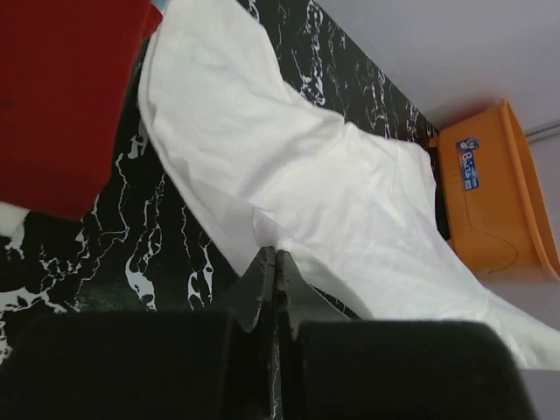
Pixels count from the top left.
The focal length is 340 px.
1. Tell me how far into the scene the point at (102, 201) sits, measured from the camera.
The picture puts the point at (102, 201) at a depth of 26.0 cm.
2. Report the depth value at the point at (283, 289).
The point at (283, 289) lies at roughly 9.6 cm from the camera.
3. What distance separates the point at (153, 302) from the camera?
The distance from the camera to the point at (153, 302) is 26.8 cm.
4. What is the true 3D distance from the point at (220, 290) to the point at (153, 302)?
The vector from the point at (220, 290) to the point at (153, 302) has a length of 6.4 cm.
5. For this image, is the point at (101, 347) less than 1.3 cm away from the camera? Return a boolean.
False
